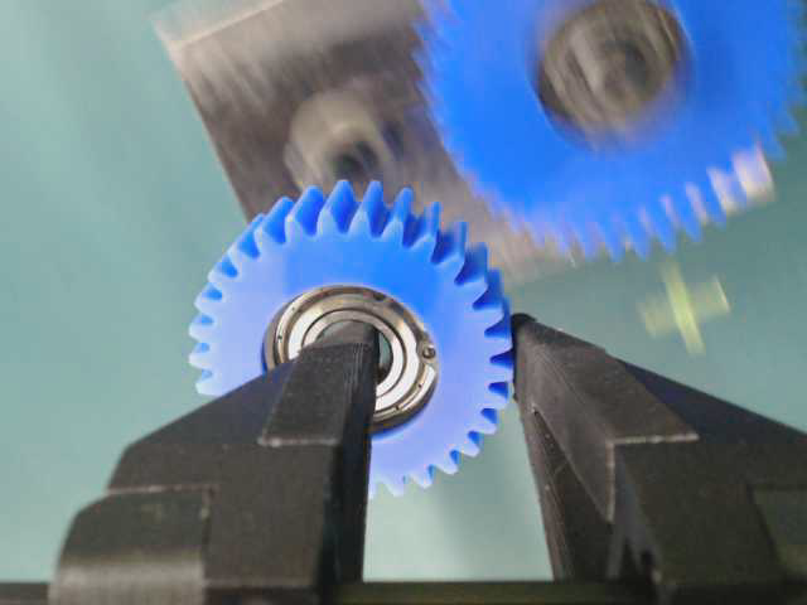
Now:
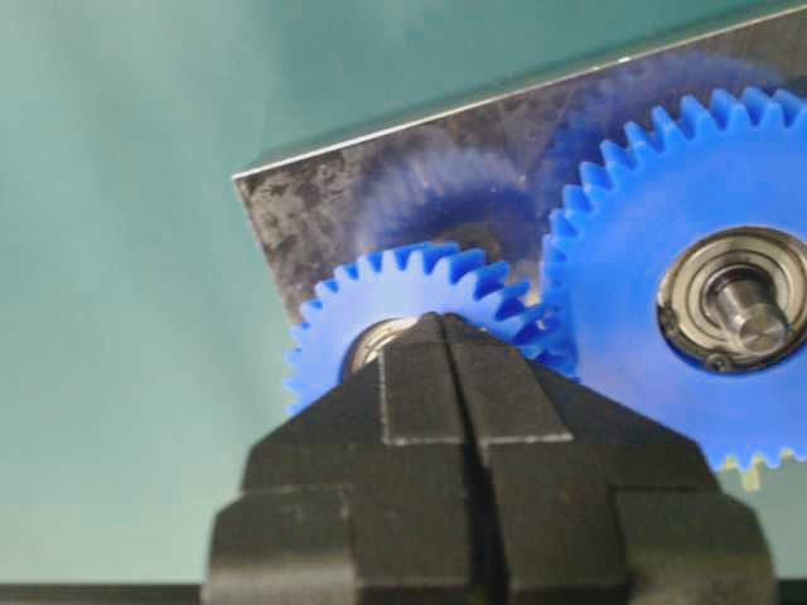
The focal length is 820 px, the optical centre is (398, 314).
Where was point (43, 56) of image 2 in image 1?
out of view
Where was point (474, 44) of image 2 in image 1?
out of view
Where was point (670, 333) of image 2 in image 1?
[551, 94]
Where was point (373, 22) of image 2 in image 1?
out of view
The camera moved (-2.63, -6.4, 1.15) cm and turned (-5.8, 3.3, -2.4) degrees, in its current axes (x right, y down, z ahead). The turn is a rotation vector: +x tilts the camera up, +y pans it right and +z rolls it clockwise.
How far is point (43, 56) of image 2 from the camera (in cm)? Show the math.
Same point in image 1: out of view, so can't triangulate
Depth ~ 20.0 cm
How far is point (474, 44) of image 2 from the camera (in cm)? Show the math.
Same point in image 1: out of view, so can't triangulate
Depth ~ 18.5 cm
